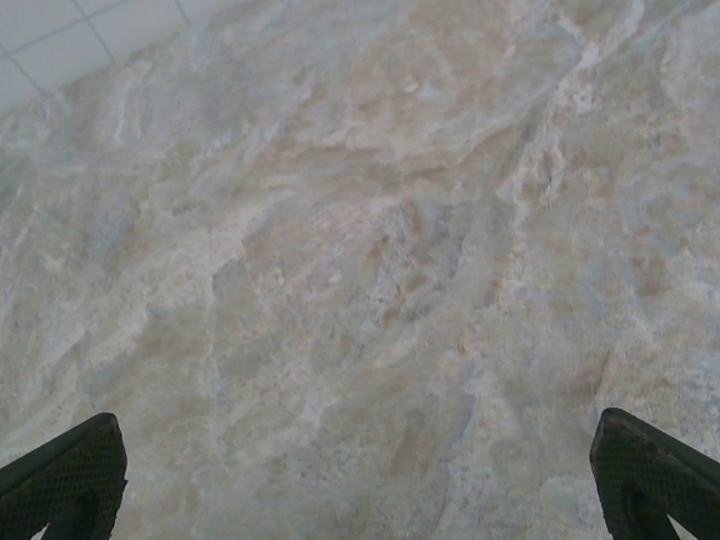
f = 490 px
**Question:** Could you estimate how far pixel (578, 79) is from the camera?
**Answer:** about 22.9 cm

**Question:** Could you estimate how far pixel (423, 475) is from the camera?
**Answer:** about 15.1 cm

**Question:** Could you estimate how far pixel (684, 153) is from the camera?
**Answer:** about 18.8 cm

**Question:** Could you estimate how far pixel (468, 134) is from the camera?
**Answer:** about 23.0 cm

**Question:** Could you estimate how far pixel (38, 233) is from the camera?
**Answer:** about 29.6 cm

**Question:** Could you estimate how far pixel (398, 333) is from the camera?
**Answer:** about 18.1 cm

